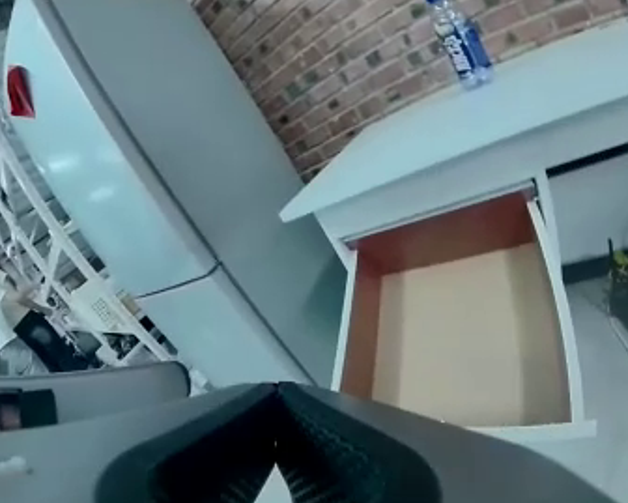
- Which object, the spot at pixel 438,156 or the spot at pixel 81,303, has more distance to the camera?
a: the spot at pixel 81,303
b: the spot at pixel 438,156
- a
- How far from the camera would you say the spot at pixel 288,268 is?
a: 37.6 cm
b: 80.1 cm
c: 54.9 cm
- b
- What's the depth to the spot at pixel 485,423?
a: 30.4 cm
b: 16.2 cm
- a
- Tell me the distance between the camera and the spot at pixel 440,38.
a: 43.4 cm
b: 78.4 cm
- a
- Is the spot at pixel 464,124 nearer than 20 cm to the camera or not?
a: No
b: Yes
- a
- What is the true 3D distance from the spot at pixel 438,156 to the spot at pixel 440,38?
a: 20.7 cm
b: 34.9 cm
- b
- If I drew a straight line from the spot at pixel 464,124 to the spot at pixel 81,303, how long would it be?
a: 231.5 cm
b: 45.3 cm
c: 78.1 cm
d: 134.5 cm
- d
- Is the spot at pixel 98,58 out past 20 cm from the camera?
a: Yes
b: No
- a
